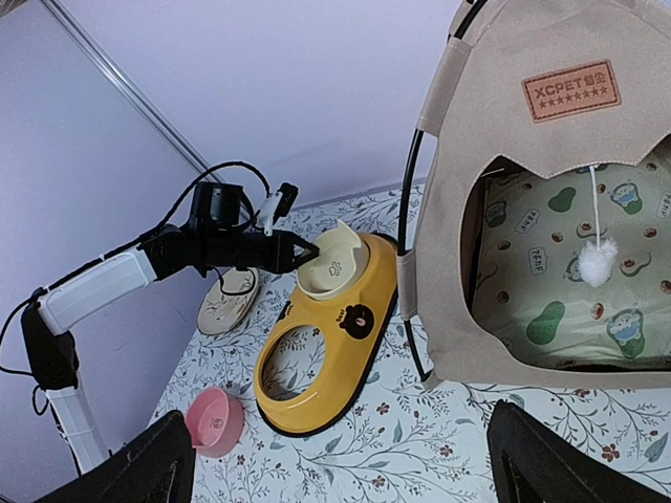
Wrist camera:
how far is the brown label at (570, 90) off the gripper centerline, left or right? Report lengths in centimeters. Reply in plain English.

Approximately 15.2 cm right.

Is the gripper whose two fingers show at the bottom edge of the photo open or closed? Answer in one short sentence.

It is open, with its two fingers well apart.

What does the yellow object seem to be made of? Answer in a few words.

Hard, glossy plastic

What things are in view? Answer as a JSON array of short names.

["pet tent", "white pompom on a string", "brown label", "yellow double bowl stand", "cream bowl", "pink cup or bowl", "pale round dish", "black and white robot arm", "floral cloth", "dark gripper fingers"]

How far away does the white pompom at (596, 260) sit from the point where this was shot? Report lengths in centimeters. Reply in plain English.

Depth: 24.6 cm.

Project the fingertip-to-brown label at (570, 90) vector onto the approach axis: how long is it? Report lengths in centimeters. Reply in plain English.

That'd be 14.7 cm.

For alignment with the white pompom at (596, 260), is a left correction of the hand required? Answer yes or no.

no

